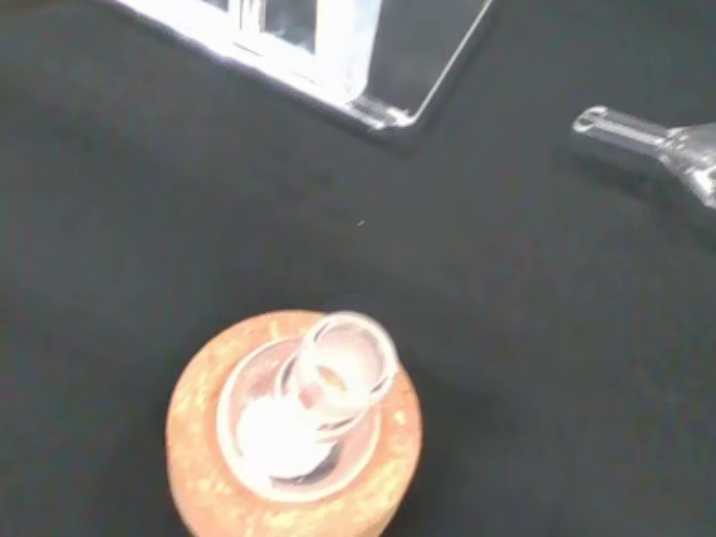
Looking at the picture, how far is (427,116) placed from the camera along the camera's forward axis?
449 millimetres

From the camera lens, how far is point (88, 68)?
17.26 inches

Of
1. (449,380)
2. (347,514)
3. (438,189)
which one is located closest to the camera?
(347,514)

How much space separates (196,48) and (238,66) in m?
0.019

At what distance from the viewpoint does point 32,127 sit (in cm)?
42.2

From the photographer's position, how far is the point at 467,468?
37.7cm

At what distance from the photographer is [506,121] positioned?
1.484 feet

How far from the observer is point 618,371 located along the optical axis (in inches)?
15.86

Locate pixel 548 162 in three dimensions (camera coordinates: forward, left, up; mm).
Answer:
(445, -76, 43)

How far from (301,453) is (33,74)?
7.89 inches

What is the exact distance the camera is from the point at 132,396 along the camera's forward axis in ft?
1.228

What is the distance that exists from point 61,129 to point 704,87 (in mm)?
265

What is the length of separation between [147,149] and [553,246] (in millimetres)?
158

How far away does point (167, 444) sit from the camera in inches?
13.16

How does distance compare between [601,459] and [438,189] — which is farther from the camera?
[438,189]

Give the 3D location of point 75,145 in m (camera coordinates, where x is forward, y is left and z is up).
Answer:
(0.420, 0.105, 0.046)

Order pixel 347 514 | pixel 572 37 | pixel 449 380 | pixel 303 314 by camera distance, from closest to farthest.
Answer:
pixel 347 514 < pixel 303 314 < pixel 449 380 < pixel 572 37

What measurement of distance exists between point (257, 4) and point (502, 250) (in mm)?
147

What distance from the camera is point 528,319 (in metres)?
0.408

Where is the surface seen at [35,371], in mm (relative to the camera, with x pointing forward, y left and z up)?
(375, 106, -34)

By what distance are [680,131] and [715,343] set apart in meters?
0.090

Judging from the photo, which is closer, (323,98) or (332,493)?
(332,493)

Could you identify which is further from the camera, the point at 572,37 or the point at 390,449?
the point at 572,37
